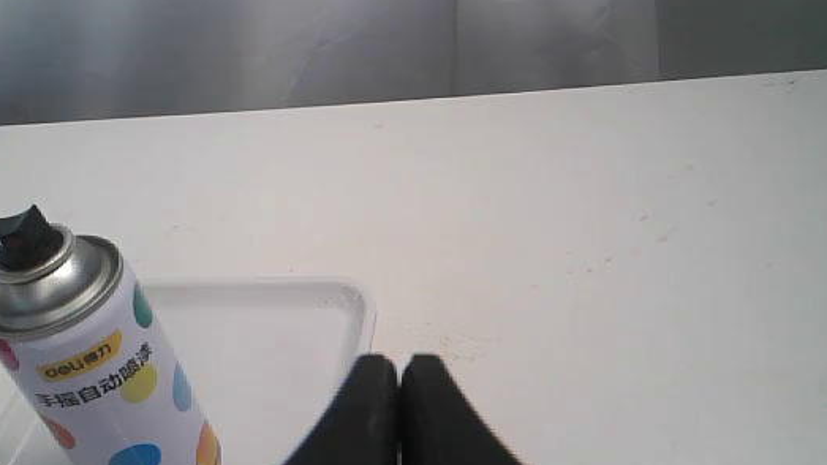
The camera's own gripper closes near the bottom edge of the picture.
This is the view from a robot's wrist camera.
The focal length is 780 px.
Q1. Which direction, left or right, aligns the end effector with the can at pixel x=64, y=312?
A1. Left

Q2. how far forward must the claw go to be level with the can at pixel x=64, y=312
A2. Approx. 16.8 centimeters

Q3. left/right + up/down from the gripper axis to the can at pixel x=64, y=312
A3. 12.2 centimeters left, 5.6 centimeters down

